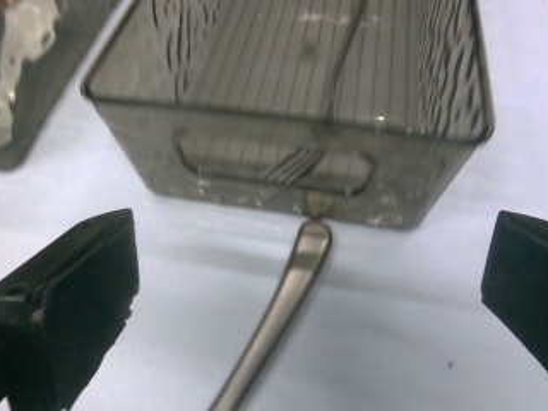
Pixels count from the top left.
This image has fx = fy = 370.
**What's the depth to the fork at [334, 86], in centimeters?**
Along the camera's viewing axis, the fork at [334, 86] is 24.3 cm out.

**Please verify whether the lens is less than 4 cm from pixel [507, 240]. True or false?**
False

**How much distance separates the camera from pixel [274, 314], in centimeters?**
The distance between the lens and pixel [274, 314] is 17.6 cm.

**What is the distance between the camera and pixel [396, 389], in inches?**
The camera sees pixel [396, 389] at a depth of 6.2 in.

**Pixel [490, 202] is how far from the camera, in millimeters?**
The distance from the camera to pixel [490, 202] is 198 mm.

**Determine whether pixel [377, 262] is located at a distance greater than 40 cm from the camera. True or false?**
False

